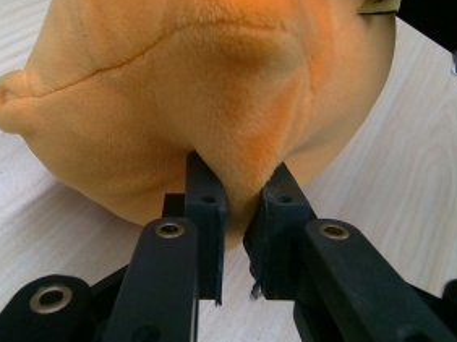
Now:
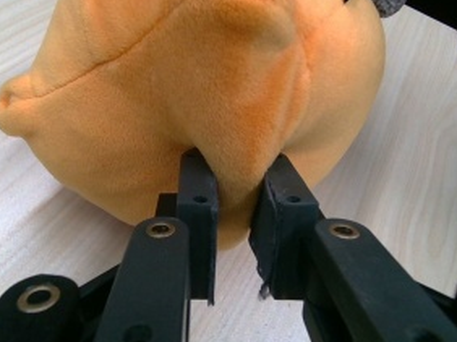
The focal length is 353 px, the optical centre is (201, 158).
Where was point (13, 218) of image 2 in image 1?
[2, 193]
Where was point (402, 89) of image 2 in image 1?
[393, 105]
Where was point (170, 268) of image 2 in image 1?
on the gripper
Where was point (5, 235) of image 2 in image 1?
out of view
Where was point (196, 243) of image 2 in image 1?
on the gripper
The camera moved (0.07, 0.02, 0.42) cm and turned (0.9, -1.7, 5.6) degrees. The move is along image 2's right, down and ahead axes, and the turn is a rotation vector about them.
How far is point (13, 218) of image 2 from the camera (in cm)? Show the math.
In image 1: (2, 193)
Lens distortion: small
Without the rotation = (2, 193) rotated by (-0.9, 1.7, -5.6) degrees = (20, 216)
Parallax in x = 20 - 13 = 7 px, too small to triangulate
Estimated depth ~ 14.8 cm
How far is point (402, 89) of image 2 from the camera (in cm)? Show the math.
In image 1: (393, 105)
Lens distortion: small
Without the rotation = (393, 105) rotated by (-0.9, 1.7, -5.6) degrees = (400, 91)
Parallax in x = 400 - 402 = -2 px, too small to triangulate
Estimated depth ~ 27.1 cm
